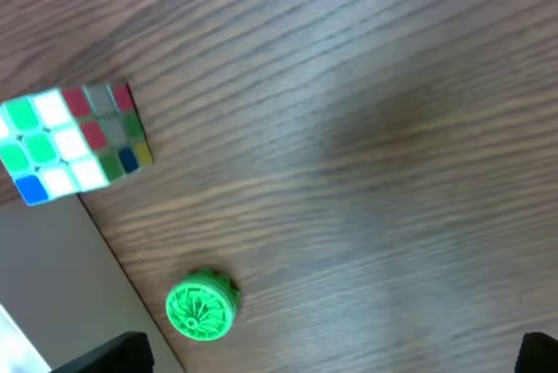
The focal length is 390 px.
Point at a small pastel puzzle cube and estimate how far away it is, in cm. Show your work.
Pixel: (66, 131)
Edge pixels: (50, 89), (80, 191)
Size in the image = √((80 − 50)² + (191 − 89)²) = 106 px
Physical size ≈ 5.6 cm
Depth = focal length × physical size / size in the image = 390 × 5.6 / 106 = 20.6 cm
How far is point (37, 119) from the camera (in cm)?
20.8
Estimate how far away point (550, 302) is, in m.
0.285
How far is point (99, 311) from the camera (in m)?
0.274
